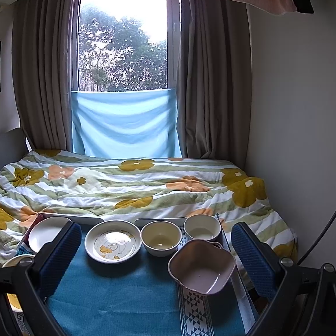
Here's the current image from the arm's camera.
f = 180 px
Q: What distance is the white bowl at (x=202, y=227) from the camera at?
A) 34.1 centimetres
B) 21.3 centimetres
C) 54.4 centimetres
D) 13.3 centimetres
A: C
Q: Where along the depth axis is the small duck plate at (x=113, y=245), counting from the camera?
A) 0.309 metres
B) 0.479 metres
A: B
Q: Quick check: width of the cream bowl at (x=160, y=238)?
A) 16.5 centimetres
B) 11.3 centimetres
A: B
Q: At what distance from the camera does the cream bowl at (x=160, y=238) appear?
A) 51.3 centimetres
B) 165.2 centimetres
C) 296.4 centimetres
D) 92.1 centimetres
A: A
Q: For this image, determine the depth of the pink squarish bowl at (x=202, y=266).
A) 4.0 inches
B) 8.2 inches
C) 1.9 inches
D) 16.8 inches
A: D
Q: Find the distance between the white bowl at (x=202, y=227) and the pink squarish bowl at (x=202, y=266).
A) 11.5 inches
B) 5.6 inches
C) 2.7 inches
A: B
